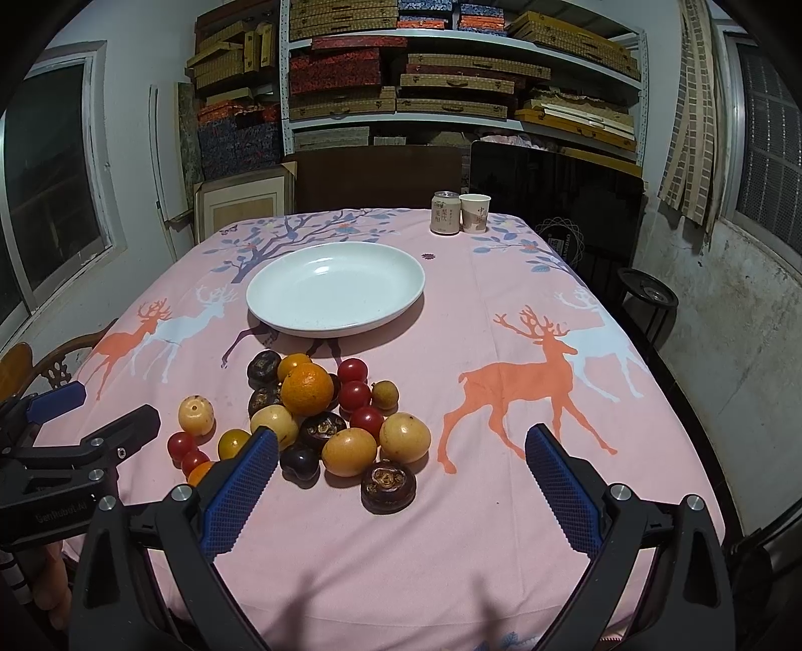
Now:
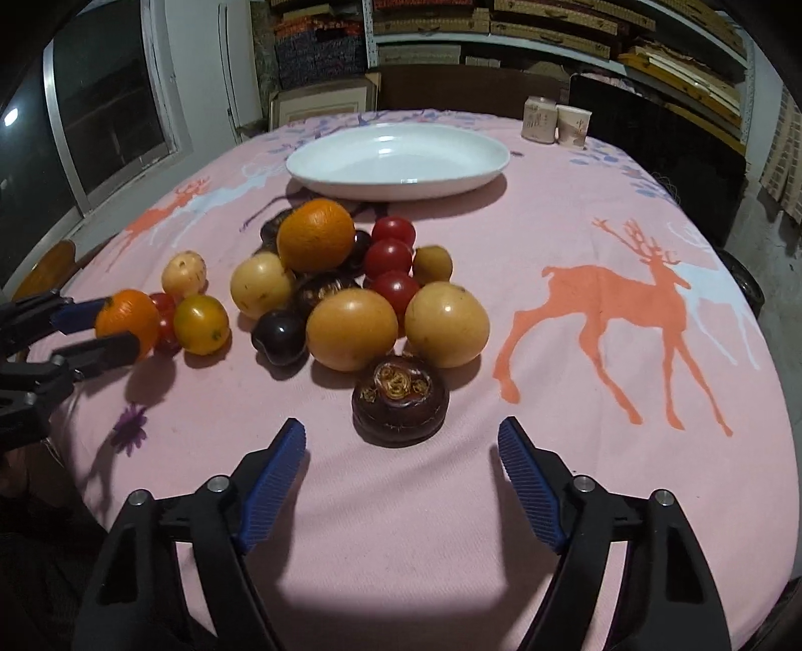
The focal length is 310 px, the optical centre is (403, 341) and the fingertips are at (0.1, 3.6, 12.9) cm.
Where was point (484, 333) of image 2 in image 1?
[428, 440]
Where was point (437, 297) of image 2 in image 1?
[398, 426]
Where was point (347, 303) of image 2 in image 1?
[346, 439]
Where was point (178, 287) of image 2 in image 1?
[196, 427]
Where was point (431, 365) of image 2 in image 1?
[401, 463]
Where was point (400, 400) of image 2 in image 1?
[390, 488]
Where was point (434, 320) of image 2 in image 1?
[400, 441]
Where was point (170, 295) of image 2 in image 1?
[190, 433]
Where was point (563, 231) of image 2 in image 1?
[471, 336]
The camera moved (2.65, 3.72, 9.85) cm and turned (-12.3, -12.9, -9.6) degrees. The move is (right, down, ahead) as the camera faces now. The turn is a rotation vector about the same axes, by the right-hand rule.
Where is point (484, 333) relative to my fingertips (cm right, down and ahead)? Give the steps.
In image 1: (428, 440)
Lens distortion: too large to triangulate
Depth ≈ 13.7 cm
Right of the camera = (x − centre x) × depth ÷ focal length = (484 − 403) × 13.7 ÷ 310 = 3.6 cm
Down from the camera = (y − centre y) × depth ÷ focal length = (333 − 341) × 13.7 ÷ 310 = -0.4 cm
Offset = (right, down, depth) − fingertips = (3.6, -0.4, 13.7) − (0.1, 3.6, 12.9) = (3.5, -4.0, 0.8) cm
Between the fingers? no
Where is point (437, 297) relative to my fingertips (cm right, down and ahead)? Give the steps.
In image 1: (398, 426)
Lens distortion: small
Without the rotation = (398, 426) rotated by (12.3, 12.9, 9.6) degrees = (459, 362)
Disparity in y = 362 − 297 = 65 px
Pixels from centre = 362 − 341 = 21 px
Depth = (focal length × move down − pixels from centre × move ahead) ÷ disparity = (310 × 3.72 − 21 × 9.85) ÷ 65 = (1153.2 − 206.85) ÷ 65 = 946.35 ÷ 65 = 14.6 cm
Right of the camera = (x − centre x) × depth ÷ focal length = (437 − 403) × 14.6 ÷ 310 = 1.6 cm
Down from the camera = (y − centre y) × depth ÷ focal length = (297 − 341) × 14.6 ÷ 310 = -2.1 cm
Offset = (right, down, depth) − fingertips = (1.6, -2.1, 14.6) − (0.1, 3.6, 12.9) = (1.5, -5.7, 1.7) cm
Between the fingers? no
